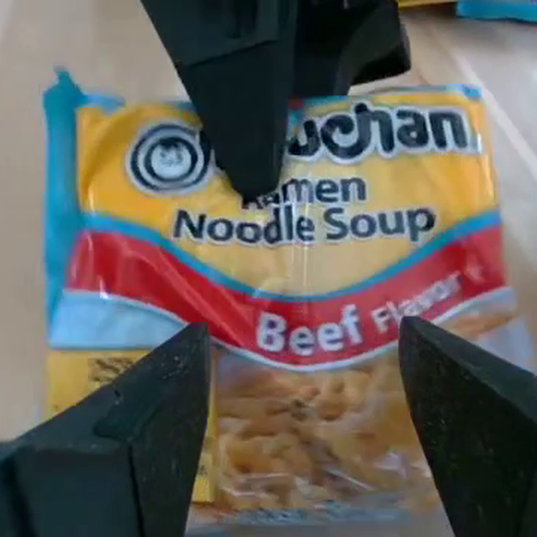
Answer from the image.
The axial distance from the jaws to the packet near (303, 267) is 14 millimeters.
